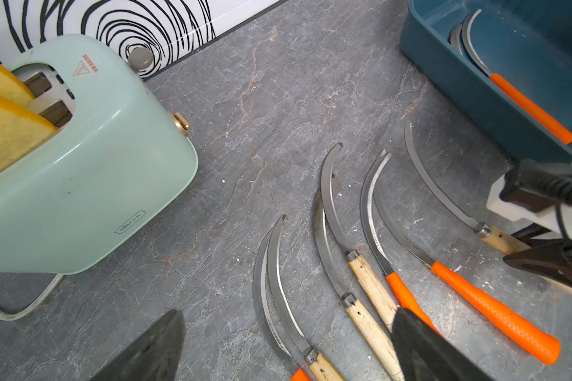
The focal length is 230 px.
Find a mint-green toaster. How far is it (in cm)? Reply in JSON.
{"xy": [51, 215], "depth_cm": 20.4}
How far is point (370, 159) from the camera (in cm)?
35.4
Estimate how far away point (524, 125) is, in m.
0.298
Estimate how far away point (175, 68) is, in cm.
41.4
